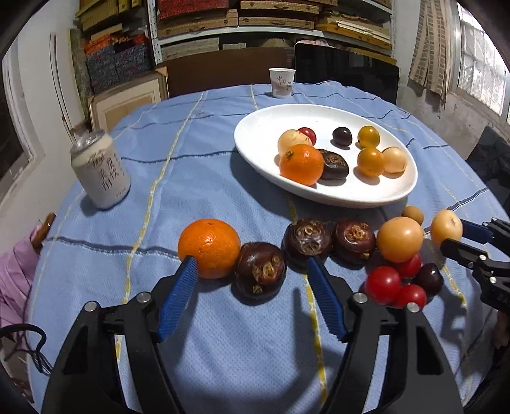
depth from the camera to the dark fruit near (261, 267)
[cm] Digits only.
12.5

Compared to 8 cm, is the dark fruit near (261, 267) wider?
No.

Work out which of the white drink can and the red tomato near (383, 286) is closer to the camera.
red tomato

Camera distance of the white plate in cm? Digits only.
27.2

